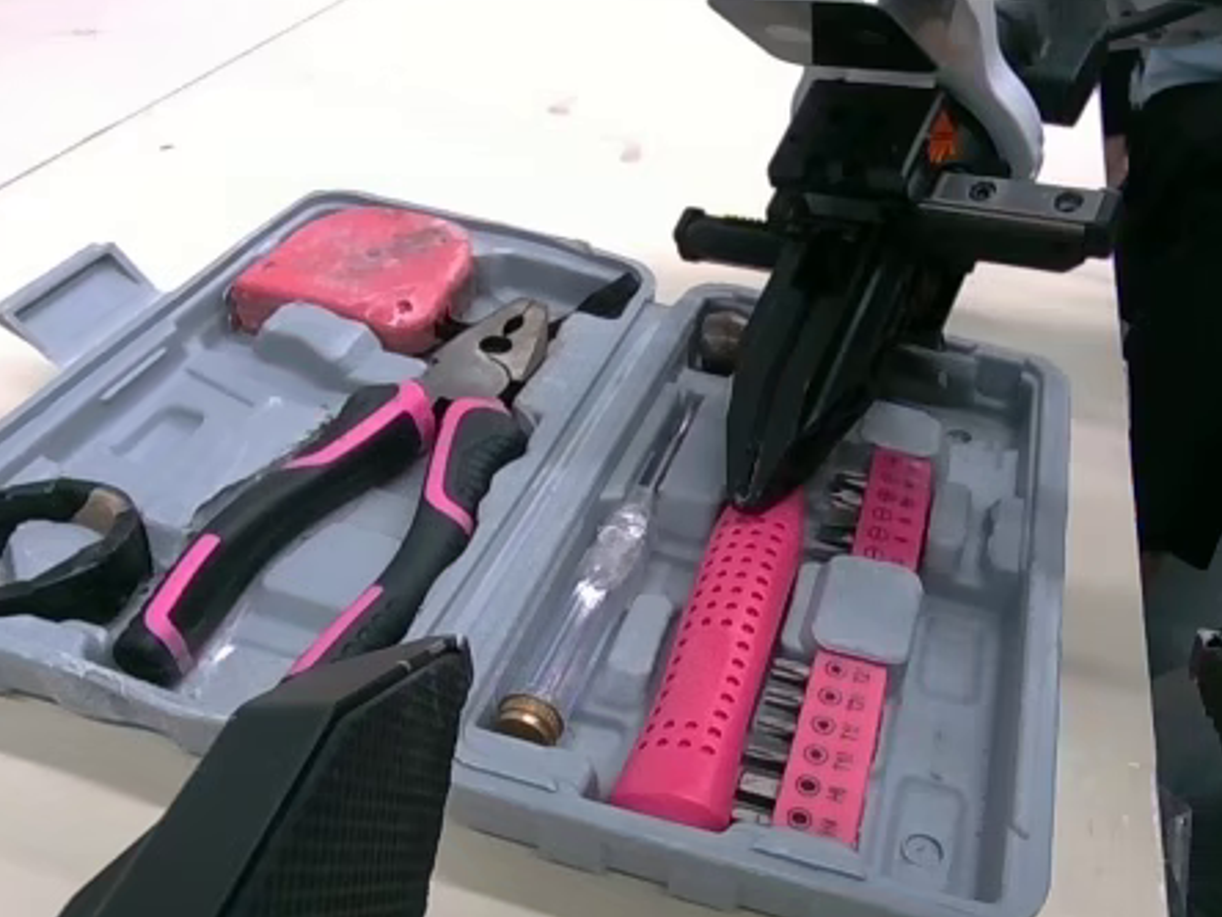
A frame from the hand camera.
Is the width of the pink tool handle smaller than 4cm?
Yes.
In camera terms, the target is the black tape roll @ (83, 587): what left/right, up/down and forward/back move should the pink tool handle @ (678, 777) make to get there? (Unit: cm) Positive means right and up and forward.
(-12.6, 3.5, 2.5)
